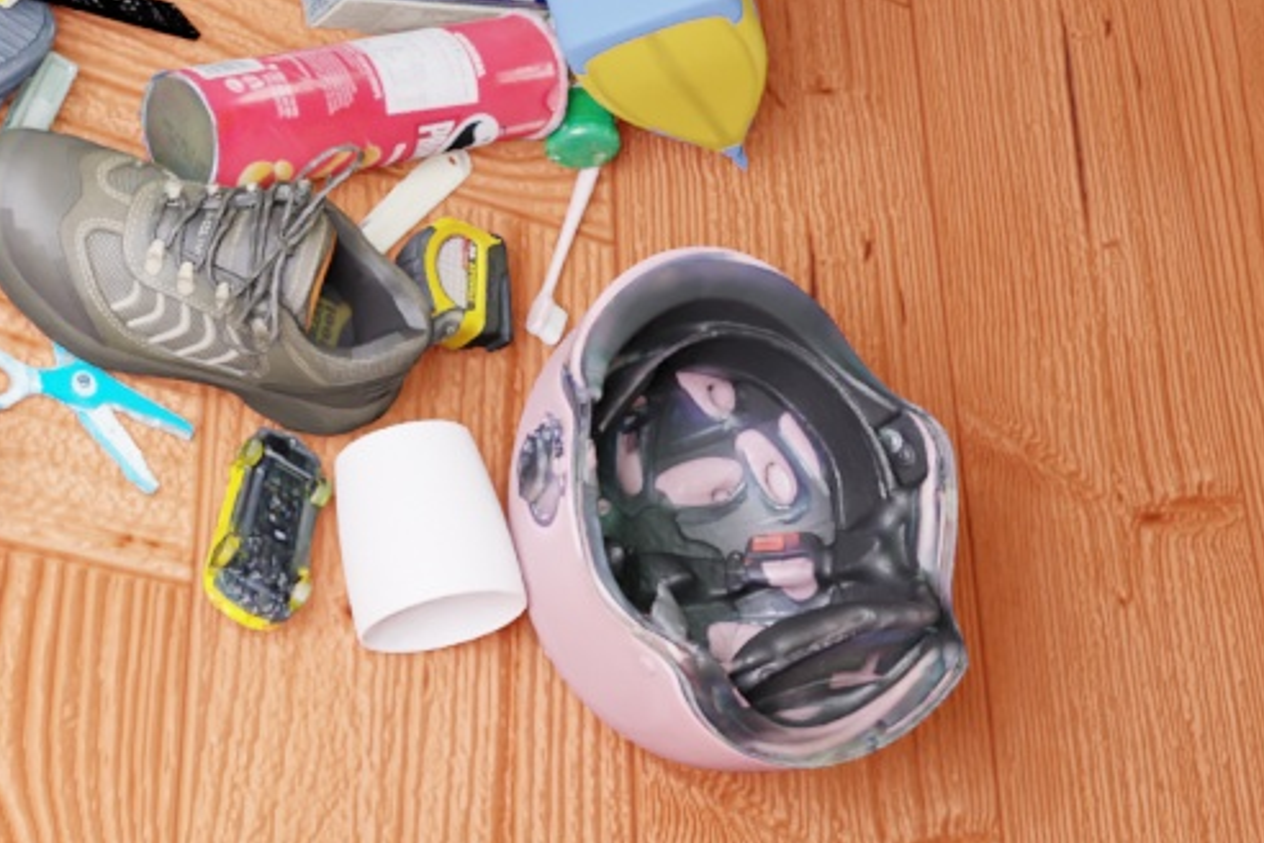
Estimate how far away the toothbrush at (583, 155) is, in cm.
131.5
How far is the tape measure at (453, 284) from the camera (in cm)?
122.4
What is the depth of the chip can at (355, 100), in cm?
122.4
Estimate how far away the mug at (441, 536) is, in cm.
113.5
